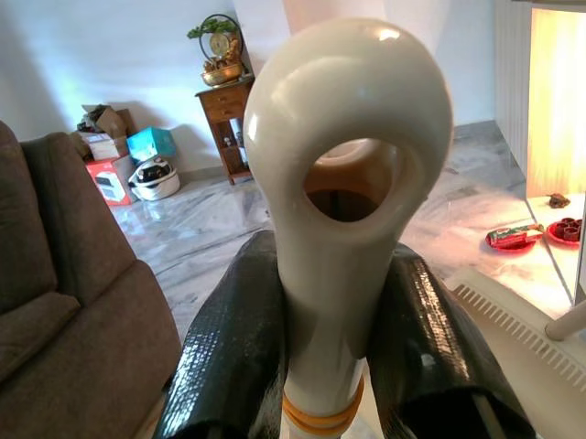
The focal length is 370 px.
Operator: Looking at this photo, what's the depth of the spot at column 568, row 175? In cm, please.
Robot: Roughly 141.6 centimeters.
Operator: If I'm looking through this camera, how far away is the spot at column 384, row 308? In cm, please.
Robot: It's roughly 7.1 centimeters from the lens.
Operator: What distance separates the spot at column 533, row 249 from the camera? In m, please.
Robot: Looks like 1.268 meters.
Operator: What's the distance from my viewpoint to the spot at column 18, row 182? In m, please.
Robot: It's 0.761 meters away.
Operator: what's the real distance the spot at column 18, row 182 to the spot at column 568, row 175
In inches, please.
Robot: I'd say 68.3 inches.
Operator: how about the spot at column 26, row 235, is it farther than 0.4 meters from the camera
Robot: yes
